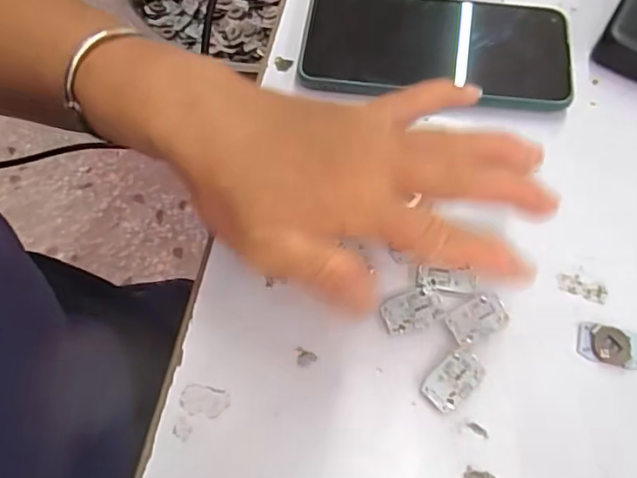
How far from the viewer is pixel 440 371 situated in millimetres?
256

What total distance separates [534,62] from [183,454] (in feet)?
0.927

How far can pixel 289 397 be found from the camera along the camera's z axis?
10.19 inches

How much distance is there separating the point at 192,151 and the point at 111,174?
105.5 centimetres

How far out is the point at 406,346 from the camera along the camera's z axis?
10.35 inches

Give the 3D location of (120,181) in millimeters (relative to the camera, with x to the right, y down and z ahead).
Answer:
(-420, -124, 1183)

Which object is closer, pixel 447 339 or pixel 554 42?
pixel 447 339

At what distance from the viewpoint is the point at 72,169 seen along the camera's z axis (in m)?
1.217

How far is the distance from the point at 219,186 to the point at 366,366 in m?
0.112

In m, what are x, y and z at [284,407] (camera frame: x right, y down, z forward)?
(-0.015, 0.077, 0.257)

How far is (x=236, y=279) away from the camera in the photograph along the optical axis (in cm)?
27.9

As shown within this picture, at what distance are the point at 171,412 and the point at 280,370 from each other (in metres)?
0.052

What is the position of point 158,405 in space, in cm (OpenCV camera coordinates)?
(-7.3, 7.6, 26.0)

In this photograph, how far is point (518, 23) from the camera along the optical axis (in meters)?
0.324

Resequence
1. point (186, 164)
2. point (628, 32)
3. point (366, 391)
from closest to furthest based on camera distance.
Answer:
point (186, 164) → point (366, 391) → point (628, 32)

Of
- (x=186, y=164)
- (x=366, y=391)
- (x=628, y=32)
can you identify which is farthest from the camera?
(x=628, y=32)

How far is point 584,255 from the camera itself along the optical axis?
10.92 inches

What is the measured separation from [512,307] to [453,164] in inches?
3.34

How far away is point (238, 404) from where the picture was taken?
0.851ft

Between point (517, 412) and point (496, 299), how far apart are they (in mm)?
53

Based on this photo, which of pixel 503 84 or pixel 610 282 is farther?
pixel 503 84

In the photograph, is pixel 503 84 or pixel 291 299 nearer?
pixel 291 299

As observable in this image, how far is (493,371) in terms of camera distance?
0.842ft
